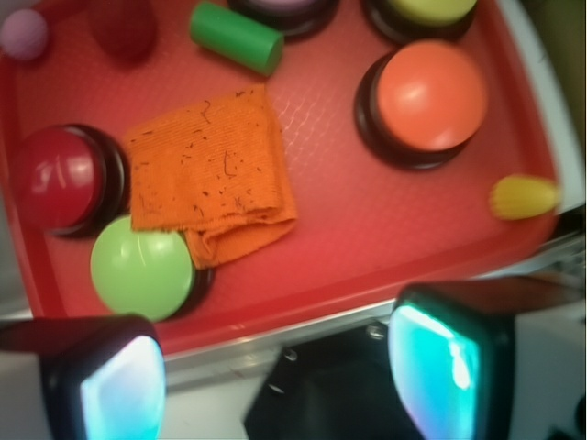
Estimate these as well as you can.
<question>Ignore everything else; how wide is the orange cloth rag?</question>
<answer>0.104 m</answer>
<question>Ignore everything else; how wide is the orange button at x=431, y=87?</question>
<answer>0.072 m</answer>
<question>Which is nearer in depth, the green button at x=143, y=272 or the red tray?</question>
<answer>the green button</answer>
